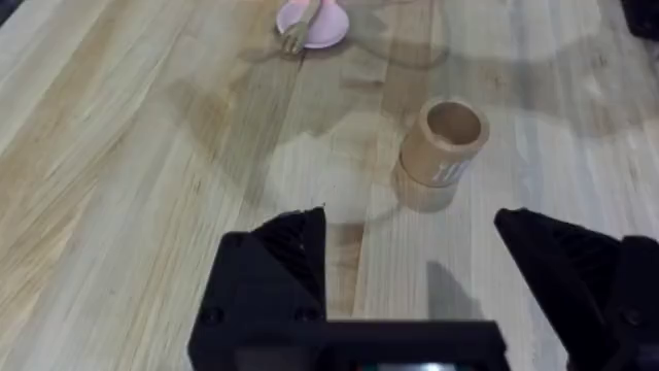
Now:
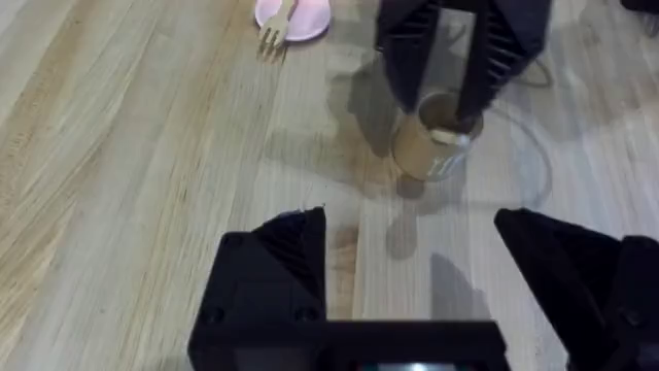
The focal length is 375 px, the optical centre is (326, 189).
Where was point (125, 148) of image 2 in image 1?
[145, 139]
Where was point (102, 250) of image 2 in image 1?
[117, 233]
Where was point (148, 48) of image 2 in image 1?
[173, 48]
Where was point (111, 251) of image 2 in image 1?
[126, 235]
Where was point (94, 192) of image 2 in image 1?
[113, 178]
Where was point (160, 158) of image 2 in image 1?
[177, 150]
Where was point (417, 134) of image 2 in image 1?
[424, 138]
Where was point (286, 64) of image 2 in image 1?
[303, 69]
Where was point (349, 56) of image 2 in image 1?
[364, 65]
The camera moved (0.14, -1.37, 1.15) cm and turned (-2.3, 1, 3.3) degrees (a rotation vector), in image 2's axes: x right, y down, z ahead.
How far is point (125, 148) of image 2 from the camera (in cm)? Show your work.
Match in image 1: (145, 139)
Lens distortion: small
Without the rotation = (145, 139) rotated by (2.3, -1, -3.3) degrees = (133, 134)
Disparity in y = 134 - 148 = -14 px
Pixels from centre = 134 - 189 = -55 px
Depth = (focal length * move down - pixels from centre * move ahead) / disparity = (375 * (-1.37) - (-55) * 1.15) / (-14) = (-513.75 - (-63.25)) / (-14) = -450.5 / (-14) = 32.2 cm
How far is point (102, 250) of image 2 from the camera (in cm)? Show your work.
Match in image 1: (117, 233)
Lens distortion: small
Without the rotation = (117, 233) rotated by (2.3, -1, -3.3) degrees = (112, 230)
Disparity in y = 230 - 250 = -20 px
Pixels from centre = 230 - 189 = 41 px
Depth = (focal length * move down - pixels from centre * move ahead) / disparity = (375 * (-1.37) - 41 * 1.15) / (-20) = (-513.75 - 47.15) / (-20) = -560.9 / (-20) = 28.0 cm
